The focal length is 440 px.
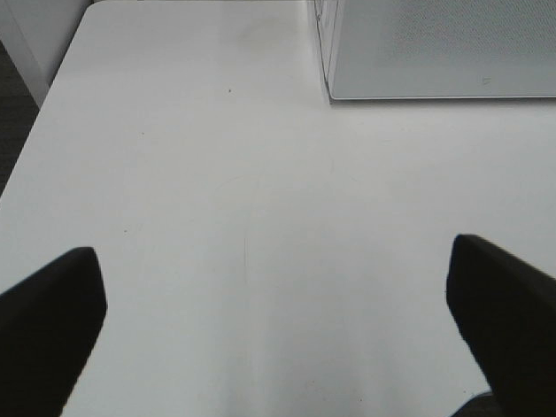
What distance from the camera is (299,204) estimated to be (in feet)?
1.491

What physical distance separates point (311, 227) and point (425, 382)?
167 millimetres

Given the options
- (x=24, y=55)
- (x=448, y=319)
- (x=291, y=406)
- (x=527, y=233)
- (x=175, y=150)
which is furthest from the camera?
(x=24, y=55)

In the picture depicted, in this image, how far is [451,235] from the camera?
1.419 ft

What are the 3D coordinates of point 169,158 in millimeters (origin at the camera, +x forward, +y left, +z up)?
(493, 123, 57)

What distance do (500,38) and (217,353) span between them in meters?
0.432

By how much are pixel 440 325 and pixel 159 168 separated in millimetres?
322

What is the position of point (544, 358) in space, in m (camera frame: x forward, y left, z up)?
(0.086, -0.051, -0.029)

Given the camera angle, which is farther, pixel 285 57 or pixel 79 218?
pixel 285 57

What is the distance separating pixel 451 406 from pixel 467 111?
349 millimetres

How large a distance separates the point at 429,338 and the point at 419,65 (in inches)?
11.82

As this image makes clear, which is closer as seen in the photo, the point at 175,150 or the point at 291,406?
the point at 291,406

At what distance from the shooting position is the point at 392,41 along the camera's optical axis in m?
0.468

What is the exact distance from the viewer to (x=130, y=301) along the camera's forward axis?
391mm

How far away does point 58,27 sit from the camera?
23.79 inches

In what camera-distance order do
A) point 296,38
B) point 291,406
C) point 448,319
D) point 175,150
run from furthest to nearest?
point 296,38 > point 175,150 > point 448,319 > point 291,406

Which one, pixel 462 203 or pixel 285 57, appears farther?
pixel 285 57

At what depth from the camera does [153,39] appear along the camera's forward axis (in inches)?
24.82

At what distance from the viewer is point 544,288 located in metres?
0.091

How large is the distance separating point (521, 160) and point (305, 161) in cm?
24.1

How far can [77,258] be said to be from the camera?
109mm

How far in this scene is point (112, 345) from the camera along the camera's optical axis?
36.8 centimetres

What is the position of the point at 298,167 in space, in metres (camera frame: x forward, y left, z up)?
(0.485, -0.023, 0.045)
